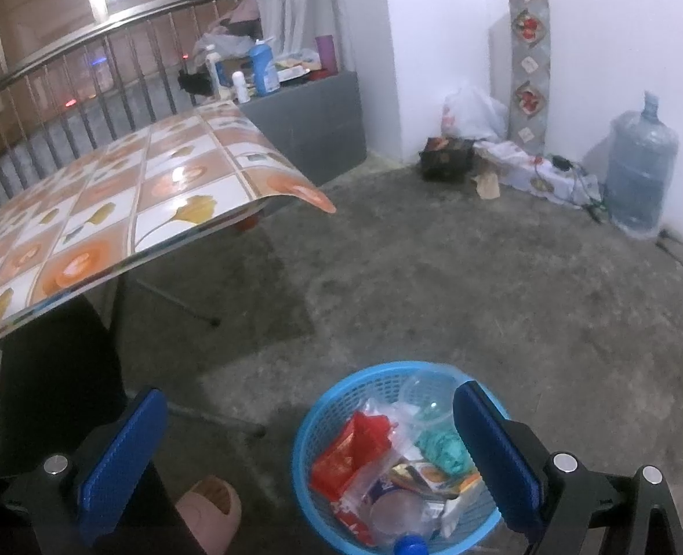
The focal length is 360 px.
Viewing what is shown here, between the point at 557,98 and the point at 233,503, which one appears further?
the point at 557,98

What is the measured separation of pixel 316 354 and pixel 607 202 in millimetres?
1093

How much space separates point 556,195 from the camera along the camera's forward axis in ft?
3.464

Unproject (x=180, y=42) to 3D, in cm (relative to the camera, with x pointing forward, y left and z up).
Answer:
(181.6, 102.1, 158.2)

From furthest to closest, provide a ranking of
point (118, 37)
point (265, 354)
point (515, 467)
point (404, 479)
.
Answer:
1. point (118, 37)
2. point (265, 354)
3. point (404, 479)
4. point (515, 467)

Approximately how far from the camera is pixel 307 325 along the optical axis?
0.795 meters

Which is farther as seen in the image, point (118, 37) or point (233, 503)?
point (118, 37)

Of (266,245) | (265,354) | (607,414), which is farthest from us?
(266,245)

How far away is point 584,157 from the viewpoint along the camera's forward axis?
114.2cm

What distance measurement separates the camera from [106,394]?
0.753 feet

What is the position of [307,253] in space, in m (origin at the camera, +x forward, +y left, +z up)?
(1.004, 0.096, 0.067)

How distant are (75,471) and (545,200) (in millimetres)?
1338

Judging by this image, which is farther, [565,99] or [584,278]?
[565,99]

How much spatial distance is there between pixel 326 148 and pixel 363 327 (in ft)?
2.597

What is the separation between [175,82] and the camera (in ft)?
6.446

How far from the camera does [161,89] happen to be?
76.63 inches

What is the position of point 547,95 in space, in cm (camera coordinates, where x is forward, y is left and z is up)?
(108.2, -80.7, 70.3)

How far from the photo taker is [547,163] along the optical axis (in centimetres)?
109.9

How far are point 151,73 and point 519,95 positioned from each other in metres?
2.169

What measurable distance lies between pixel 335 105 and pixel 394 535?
1.300 meters

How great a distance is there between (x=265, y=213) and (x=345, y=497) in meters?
1.037

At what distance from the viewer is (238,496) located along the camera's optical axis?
0.516 metres

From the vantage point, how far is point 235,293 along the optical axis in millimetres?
914
